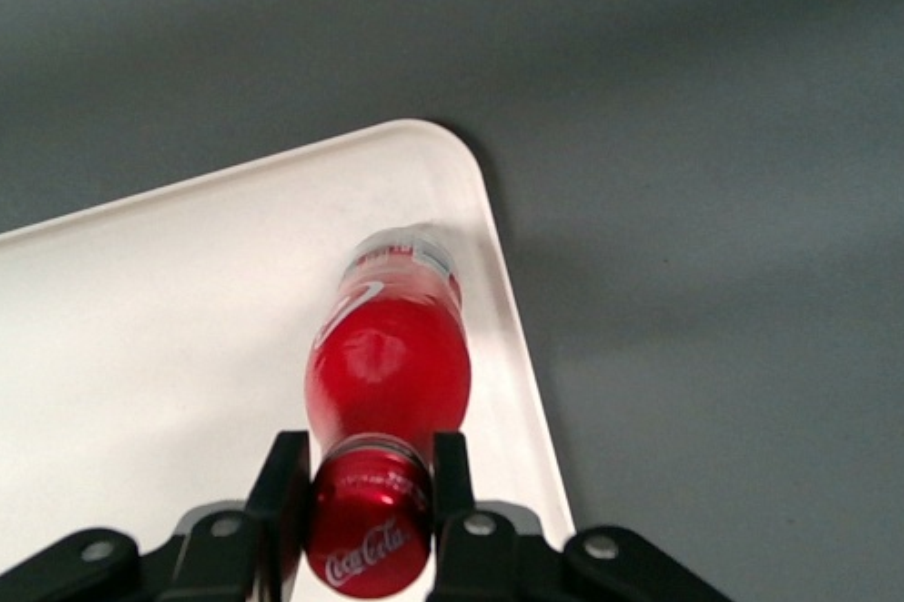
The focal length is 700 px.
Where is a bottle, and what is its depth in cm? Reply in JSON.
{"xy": [386, 384], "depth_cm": 17.3}
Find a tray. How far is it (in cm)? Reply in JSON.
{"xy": [26, 386], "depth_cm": 34.9}
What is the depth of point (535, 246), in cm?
32.4
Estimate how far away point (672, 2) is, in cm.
30.8
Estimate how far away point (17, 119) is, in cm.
33.6
